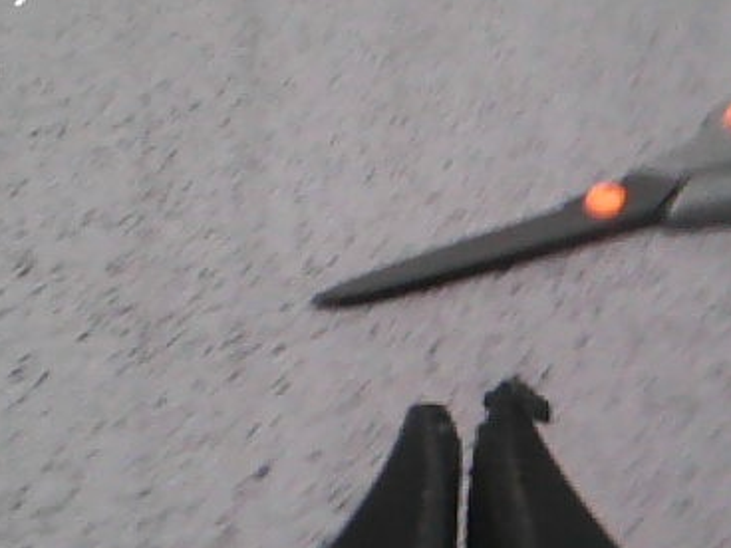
Q1. Is it the point at (396, 259) or the point at (618, 535) that's farther from the camera?
A1. The point at (396, 259).

Q2. I want to know how far the point at (586, 322) is from the camera. (in centimeters)
A2. About 22 cm.

Q3. Estimate how far from the lens the point at (457, 227) is. (in centimeters)
A3. About 25 cm.

Q4. Please tell me the depth of the point at (318, 58) as seen from the camera. (in centimeters)
A4. About 33 cm.

Q5. The point at (318, 58) from the point at (279, 126), distance, in centimeters?
A5. About 5 cm.

